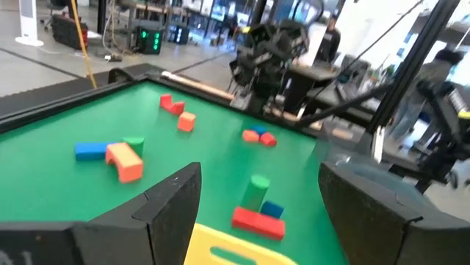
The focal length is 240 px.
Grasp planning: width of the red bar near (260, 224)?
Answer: roughly 2.7 cm
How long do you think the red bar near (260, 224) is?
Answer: roughly 7.6 cm
